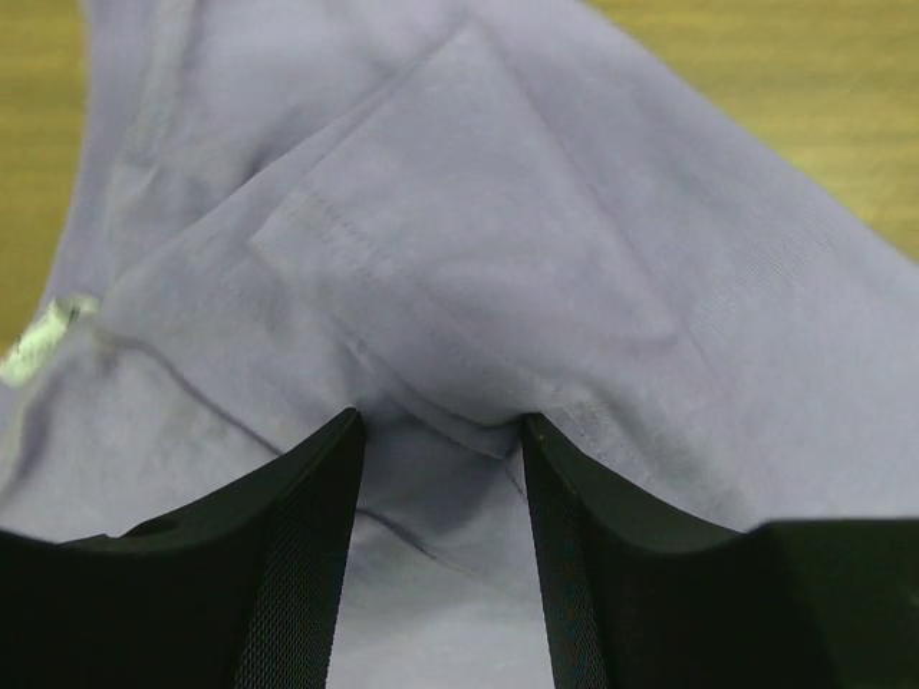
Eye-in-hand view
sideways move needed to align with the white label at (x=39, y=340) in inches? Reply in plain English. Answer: Just about 4.2 in left.
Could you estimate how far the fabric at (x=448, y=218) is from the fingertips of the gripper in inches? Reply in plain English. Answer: 2.0 in.
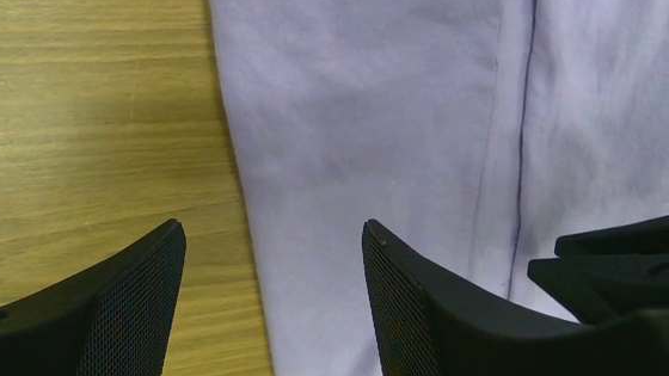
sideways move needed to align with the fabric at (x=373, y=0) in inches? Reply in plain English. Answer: Just about 1.5 in right.
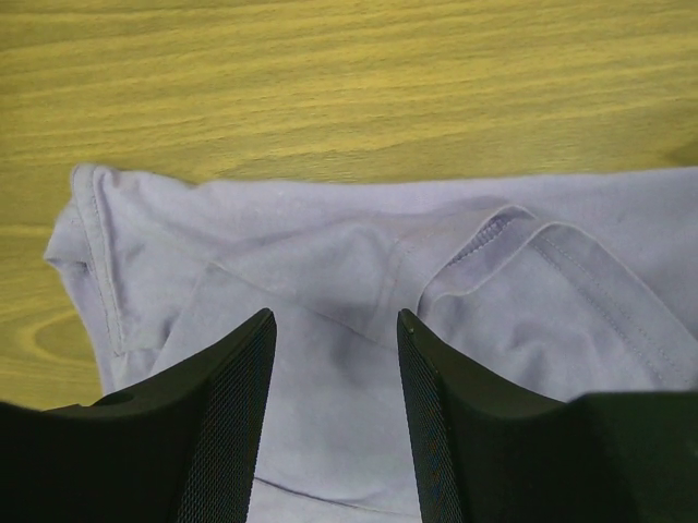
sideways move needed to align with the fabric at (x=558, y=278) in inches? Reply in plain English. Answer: Just about 3.5 in right.
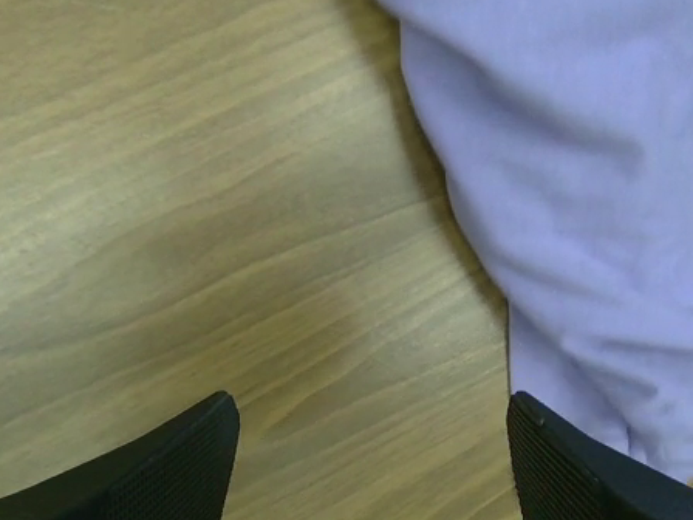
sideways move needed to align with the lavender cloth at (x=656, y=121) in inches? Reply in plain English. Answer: Just about 4.0 in right.
